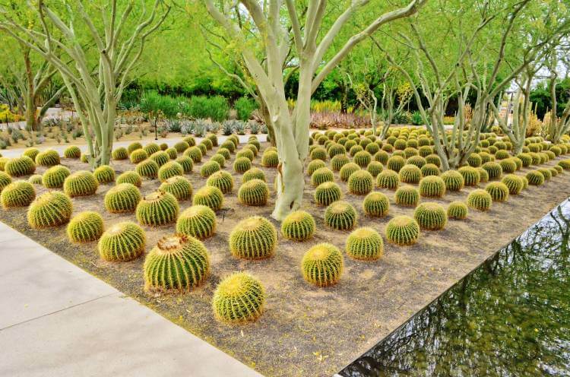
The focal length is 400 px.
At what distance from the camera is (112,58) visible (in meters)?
10.7

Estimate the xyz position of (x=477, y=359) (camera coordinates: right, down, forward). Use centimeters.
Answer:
(174, 154, 361)

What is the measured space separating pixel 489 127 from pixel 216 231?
19.7 metres

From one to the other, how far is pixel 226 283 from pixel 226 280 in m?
0.07

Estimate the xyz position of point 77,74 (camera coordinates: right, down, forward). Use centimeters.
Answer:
(-963, -528, 1862)

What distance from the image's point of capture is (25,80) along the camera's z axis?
73.5 ft

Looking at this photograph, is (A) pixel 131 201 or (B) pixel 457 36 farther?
(B) pixel 457 36

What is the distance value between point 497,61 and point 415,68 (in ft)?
13.9

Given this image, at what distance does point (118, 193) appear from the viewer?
24.0ft

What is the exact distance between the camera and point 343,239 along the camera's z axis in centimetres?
640

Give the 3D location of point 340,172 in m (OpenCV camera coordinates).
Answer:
(1.43, -0.42, 10.38)

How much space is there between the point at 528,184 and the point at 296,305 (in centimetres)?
880

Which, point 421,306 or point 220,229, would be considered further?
point 220,229

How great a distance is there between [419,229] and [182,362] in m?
4.34

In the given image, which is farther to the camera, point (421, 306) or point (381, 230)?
point (381, 230)

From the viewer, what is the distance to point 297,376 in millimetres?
3285

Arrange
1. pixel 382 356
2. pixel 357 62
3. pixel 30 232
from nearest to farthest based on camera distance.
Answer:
pixel 382 356, pixel 30 232, pixel 357 62

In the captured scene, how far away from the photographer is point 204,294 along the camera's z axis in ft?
15.1

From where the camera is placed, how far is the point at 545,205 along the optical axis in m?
8.74

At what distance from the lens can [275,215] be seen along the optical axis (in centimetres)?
720

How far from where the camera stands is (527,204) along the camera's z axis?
28.6 feet

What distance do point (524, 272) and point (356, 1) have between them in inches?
195

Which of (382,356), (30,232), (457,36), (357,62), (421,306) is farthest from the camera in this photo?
(357,62)
